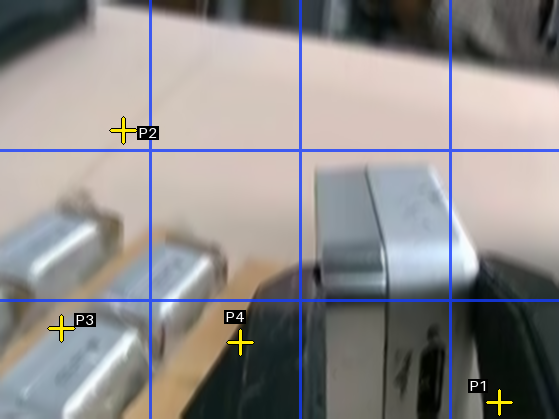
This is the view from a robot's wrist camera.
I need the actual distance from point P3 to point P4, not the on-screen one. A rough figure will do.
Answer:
5 in.
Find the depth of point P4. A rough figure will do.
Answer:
3 in.
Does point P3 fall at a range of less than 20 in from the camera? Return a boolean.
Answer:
True
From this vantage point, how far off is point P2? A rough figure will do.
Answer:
17 in.
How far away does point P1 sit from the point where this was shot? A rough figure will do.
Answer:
3 in.
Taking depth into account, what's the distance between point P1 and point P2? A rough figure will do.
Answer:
15 in.
